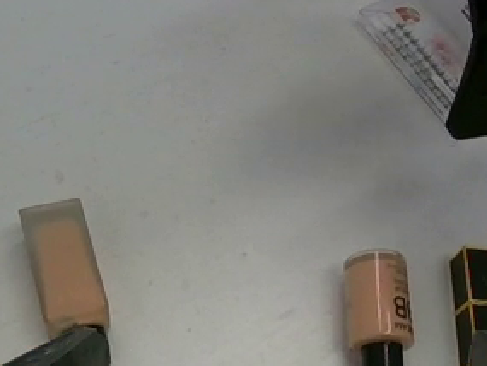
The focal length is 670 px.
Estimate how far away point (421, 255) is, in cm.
42.5
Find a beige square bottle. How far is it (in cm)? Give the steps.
Pixel: (376, 272)
Edges: (349, 340), (412, 335)
Size in pixels = sqrt((412 - 349)**2 + (340 - 335)**2) = 63 px
Physical size ~ 3.4 cm
Depth = focal length * physical size / size in pixels = 670 * 3.4 / 63 = 36.2 cm
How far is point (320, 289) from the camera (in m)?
0.399
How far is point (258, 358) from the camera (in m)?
0.373
